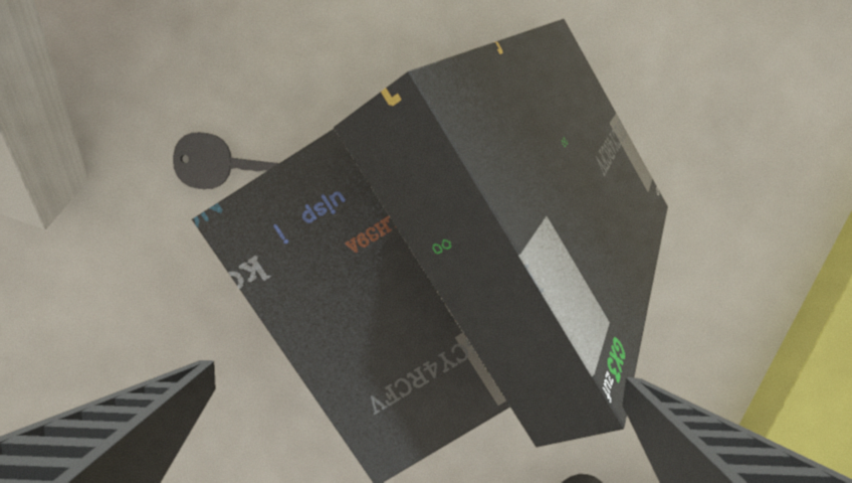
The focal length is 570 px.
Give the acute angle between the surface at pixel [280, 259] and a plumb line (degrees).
90 degrees.
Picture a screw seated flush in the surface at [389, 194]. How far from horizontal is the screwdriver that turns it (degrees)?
59 degrees.
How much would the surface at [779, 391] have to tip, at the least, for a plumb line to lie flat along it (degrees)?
0 degrees.
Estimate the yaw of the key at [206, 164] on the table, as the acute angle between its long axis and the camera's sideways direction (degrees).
7 degrees.
